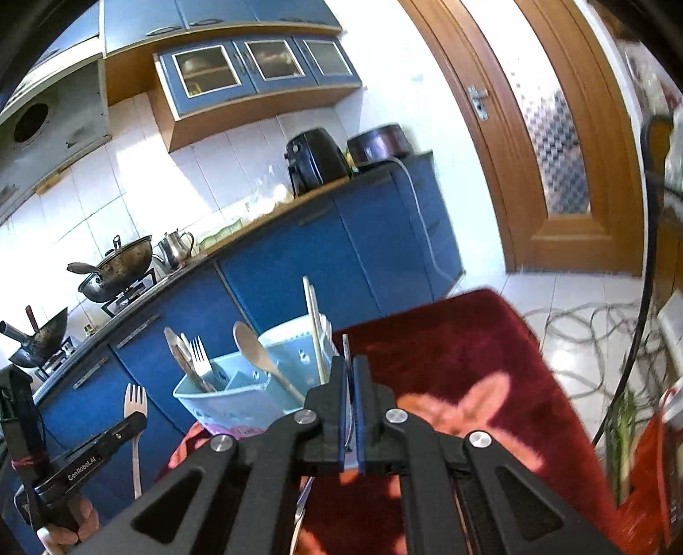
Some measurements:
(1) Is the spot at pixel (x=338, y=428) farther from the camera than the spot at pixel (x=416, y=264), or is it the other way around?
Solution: spot at pixel (x=416, y=264)
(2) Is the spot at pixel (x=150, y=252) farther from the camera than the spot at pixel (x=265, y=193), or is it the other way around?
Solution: spot at pixel (x=265, y=193)
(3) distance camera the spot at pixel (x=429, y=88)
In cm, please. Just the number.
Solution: 112.7
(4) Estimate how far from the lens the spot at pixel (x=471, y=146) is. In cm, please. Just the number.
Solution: 117.0
